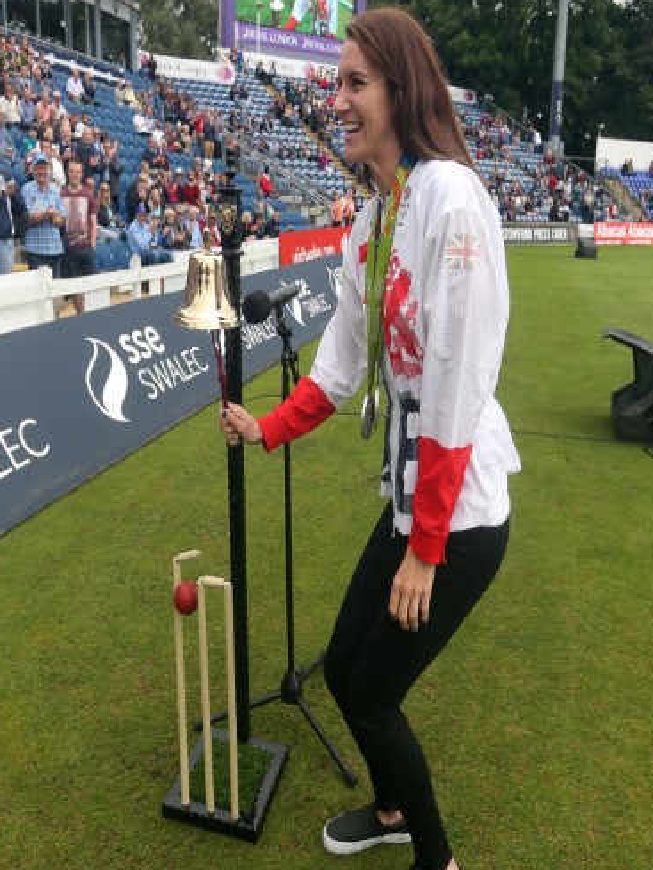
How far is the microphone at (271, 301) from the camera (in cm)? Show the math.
Opposite edges: (242, 311), (299, 292)
Physical size across the line of sight: about 17.8 cm
Size in the image = sqrt((299 - 242)^2 + (311 - 292)^2) = 60 px
Focal length: about 760 px
Distance = focal length * physical size / size in the image = 760 * 17.8 / 60 = 225.5 cm
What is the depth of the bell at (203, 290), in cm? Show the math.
Opposite edges: (207, 249), (207, 332)
Physical size across the line of sight: about 24.3 cm
Size in the image = 332 - 249 = 83 px
Distance = focal length * physical size / size in the image = 760 * 24.3 / 83 = 222.5 cm
